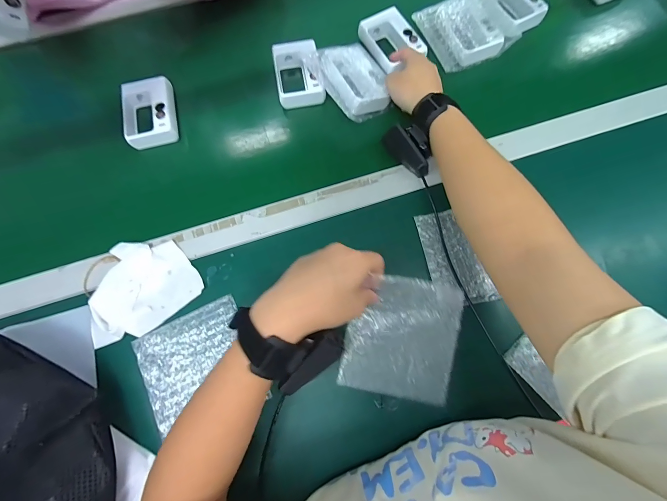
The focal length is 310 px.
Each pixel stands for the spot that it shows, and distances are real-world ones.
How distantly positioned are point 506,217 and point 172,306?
38.0 centimetres

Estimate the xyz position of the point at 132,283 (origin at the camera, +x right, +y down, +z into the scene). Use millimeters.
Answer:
(-238, 39, 370)

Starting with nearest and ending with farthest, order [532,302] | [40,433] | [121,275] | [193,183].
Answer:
1. [532,302]
2. [40,433]
3. [121,275]
4. [193,183]

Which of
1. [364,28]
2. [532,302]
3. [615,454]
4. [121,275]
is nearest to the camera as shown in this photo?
[615,454]

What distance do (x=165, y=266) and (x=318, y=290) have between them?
0.223m

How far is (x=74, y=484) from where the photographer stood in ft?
0.943

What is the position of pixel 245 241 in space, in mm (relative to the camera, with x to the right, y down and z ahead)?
(-113, -11, 397)

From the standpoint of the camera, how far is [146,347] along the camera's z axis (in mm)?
354

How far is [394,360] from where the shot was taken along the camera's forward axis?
33.1 cm

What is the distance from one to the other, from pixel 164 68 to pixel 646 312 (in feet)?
2.689

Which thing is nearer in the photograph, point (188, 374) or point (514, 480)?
point (514, 480)

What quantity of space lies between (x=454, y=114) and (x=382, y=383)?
0.991 ft

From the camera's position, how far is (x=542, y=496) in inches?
7.78

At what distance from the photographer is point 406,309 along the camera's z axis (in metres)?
0.340

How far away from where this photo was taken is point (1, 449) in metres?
0.281

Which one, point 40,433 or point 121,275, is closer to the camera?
point 40,433

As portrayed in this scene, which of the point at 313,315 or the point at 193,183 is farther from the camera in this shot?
the point at 193,183

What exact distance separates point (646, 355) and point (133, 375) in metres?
0.451

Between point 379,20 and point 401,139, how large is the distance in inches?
8.48

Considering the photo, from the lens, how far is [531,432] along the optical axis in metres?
0.247

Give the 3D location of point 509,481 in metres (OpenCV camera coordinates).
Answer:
(0.122, 0.160, 0.216)

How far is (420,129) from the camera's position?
14.95 inches

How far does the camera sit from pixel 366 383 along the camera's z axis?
0.323 metres
